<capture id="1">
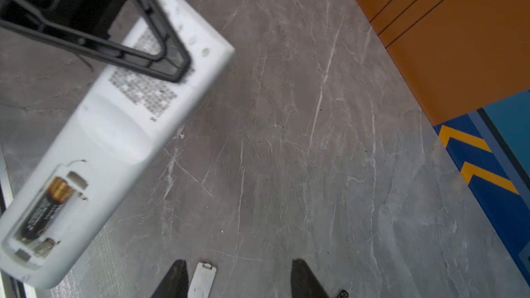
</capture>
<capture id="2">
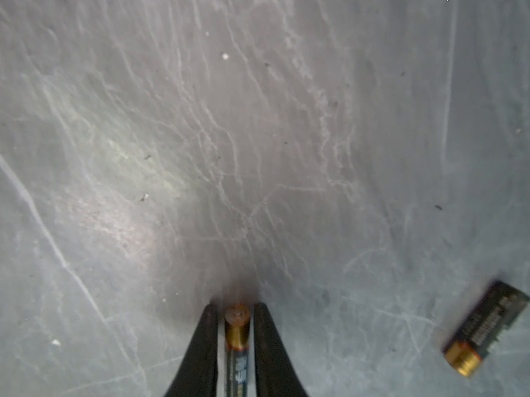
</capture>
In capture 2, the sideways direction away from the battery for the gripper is left.
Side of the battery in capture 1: left.
